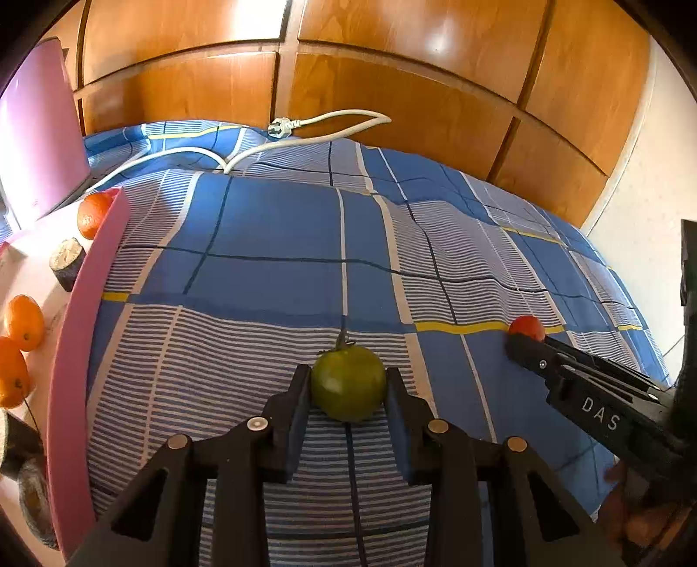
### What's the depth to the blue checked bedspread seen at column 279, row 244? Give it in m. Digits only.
0.181

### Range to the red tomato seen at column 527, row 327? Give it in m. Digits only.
0.150

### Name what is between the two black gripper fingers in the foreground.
a green tomato

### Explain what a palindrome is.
A palindrome is a word or phrase that reads the same forwards and backwards.

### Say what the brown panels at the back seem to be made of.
They seem to be made of polished wood.

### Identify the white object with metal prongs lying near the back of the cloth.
It is an electrical plug on a white cord.

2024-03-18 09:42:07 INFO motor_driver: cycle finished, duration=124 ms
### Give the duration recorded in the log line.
124 ms

